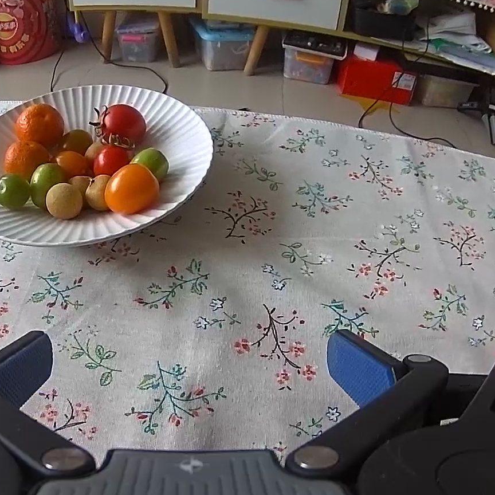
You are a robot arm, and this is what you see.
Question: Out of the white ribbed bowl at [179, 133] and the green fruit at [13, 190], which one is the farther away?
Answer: white ribbed bowl

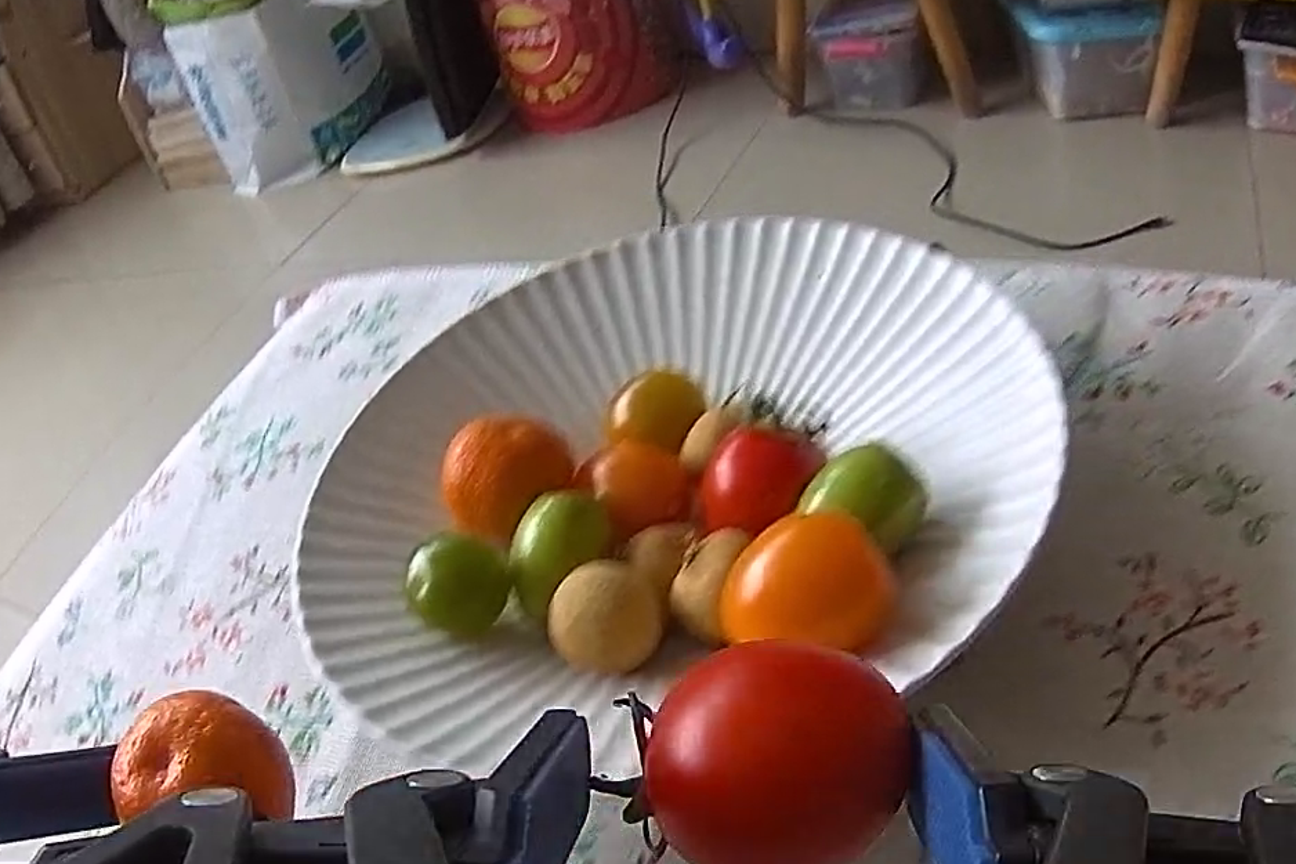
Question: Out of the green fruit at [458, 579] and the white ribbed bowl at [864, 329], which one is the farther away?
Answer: white ribbed bowl

